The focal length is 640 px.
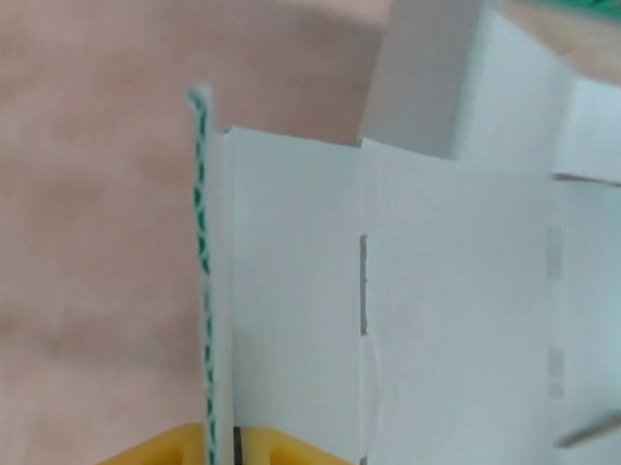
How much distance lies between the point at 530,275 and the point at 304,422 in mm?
148

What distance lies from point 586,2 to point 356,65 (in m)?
0.138

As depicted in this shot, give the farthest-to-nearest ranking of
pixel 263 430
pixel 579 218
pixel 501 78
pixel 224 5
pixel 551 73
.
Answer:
pixel 224 5 → pixel 579 218 → pixel 551 73 → pixel 501 78 → pixel 263 430

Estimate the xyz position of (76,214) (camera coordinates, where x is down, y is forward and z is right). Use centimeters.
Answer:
(-0.7, 23.7, -9.1)

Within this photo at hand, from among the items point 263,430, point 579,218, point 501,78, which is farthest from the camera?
point 579,218

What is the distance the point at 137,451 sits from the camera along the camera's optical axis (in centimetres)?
7.9

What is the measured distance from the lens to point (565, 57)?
353 millimetres

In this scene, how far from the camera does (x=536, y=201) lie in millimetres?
241

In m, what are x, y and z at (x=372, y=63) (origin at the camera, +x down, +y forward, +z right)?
(-0.081, 0.310, 0.029)

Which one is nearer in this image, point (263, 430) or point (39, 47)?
point (263, 430)

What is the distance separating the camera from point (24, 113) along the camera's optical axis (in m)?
0.243

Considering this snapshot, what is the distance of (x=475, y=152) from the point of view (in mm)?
205

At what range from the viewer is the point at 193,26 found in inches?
11.18

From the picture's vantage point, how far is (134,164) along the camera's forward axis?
0.826 feet

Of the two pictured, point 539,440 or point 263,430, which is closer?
point 263,430

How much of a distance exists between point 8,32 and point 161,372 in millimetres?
157

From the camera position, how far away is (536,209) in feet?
0.789

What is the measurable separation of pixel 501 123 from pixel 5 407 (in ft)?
0.631

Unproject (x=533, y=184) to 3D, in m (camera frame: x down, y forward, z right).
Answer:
(-0.017, 0.238, 0.079)

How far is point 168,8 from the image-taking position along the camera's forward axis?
0.283 meters

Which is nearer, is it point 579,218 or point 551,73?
point 551,73

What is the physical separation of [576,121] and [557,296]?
66mm

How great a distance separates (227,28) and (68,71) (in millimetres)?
77
